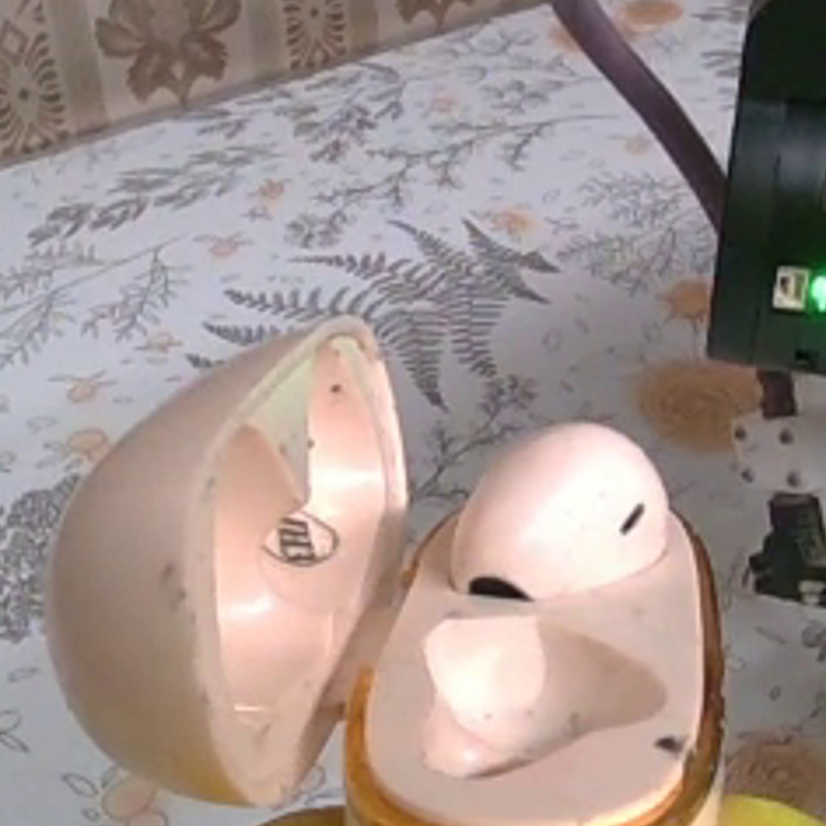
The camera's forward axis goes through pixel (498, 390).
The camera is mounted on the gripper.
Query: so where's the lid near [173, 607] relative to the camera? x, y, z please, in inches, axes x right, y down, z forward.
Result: (-0.7, 0.4, 2.7)
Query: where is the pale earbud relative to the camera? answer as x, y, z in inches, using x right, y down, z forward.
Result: (0.2, 0.3, 3.6)
